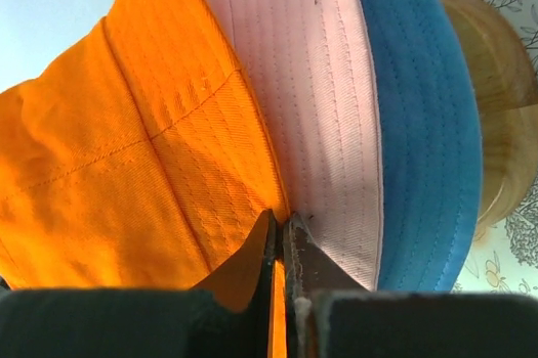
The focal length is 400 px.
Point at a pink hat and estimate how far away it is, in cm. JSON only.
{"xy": [291, 16], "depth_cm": 14.1}
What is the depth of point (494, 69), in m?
0.189
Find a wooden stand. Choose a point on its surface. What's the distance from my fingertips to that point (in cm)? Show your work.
Where the fingertips would meet: pixel (282, 214), depth ≈ 14.9 cm
Wooden stand: pixel (509, 100), depth ≈ 19.1 cm
Ahead = object depth − fingertip depth = 19.1 − 14.9 = 4.2 cm
Right of the fingertips ≈ 10.9 cm
Down from the fingertips ≈ -4.9 cm
Straight-line distance = √(ahead² + right² + down²) = √(4.2² + 10.9² + (-4.9)²) = 12.7 cm
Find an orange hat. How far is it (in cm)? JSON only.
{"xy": [120, 170], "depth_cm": 15.1}
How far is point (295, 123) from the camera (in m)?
0.138
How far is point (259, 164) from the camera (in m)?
0.136
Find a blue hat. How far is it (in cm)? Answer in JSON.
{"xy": [427, 105], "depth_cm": 14.5}
